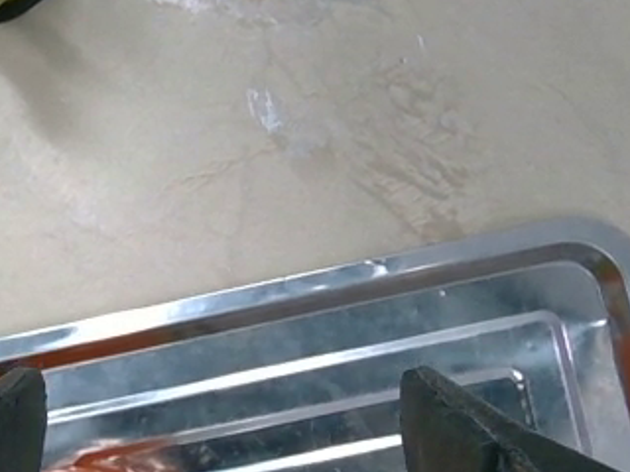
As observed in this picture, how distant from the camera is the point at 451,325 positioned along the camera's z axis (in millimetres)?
378

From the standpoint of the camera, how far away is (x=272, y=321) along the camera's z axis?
14.73 inches

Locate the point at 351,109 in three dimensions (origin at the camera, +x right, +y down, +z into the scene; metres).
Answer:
(0.017, -0.062, 0.392)

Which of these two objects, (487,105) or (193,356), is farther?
(487,105)

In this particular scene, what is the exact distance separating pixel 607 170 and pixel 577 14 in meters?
0.078

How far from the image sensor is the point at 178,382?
0.368 meters

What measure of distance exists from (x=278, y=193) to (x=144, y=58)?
0.097 m

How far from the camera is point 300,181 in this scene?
15.19 inches

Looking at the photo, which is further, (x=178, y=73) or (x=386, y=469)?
(x=178, y=73)

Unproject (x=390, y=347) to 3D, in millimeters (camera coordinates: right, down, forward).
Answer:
(36, 54, 375)

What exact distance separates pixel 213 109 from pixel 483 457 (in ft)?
1.018

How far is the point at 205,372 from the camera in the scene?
1.212 ft

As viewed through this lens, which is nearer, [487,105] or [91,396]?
[91,396]

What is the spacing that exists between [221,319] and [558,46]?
0.212 m

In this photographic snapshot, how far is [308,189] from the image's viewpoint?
385mm

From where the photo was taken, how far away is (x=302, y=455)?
36.6cm

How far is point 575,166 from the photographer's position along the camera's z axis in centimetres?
39.3

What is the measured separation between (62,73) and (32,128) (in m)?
0.032

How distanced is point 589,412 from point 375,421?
10.1 cm

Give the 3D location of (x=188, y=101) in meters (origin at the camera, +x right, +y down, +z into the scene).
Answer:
(-0.064, -0.067, 0.389)

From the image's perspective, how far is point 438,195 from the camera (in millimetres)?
388
